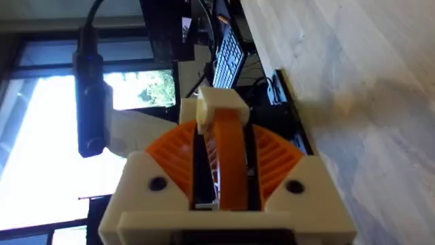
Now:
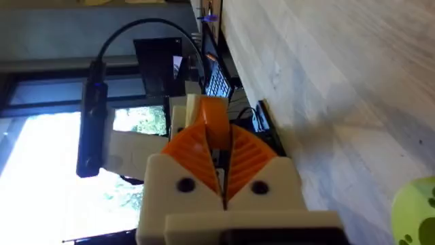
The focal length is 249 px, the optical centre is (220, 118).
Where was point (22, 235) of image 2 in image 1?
[41, 191]
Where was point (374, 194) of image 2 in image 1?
[414, 188]
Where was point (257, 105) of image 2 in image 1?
[274, 74]
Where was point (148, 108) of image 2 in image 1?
[157, 72]
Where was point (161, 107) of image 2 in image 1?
[170, 71]
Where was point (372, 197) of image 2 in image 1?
[412, 190]
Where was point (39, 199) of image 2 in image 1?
[55, 159]
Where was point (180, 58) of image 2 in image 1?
[189, 19]
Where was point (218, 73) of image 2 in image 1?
[230, 37]
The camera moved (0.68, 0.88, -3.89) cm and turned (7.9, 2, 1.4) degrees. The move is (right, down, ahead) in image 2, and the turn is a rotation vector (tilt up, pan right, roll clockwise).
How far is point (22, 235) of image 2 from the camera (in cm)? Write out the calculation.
Same point in image 1: (41, 191)
Lens distortion: small
Without the rotation = (41, 191) rotated by (-7.9, -2, -1.4) degrees = (20, 238)
Disparity in y = 238 - 235 = 3 px, too small to triangulate
Depth ≈ 224.4 cm
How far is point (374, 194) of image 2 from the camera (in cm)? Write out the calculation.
Same point in image 1: (414, 188)
Lens distortion: small
Without the rotation = (414, 188) rotated by (-7.9, -2, -1.4) degrees = (411, 219)
Disparity in x = 411 - 374 = 37 px
Pixels from centre = 411 - 220 = 191 px
Depth = (focal length · move right - pixels from centre · move ahead) / disparity = (249 · 0.68 - 191 · (-3.89)) / 37 = (169.32 - (-742.99)) / 37 = 912.31 / 37 = 24.7 cm
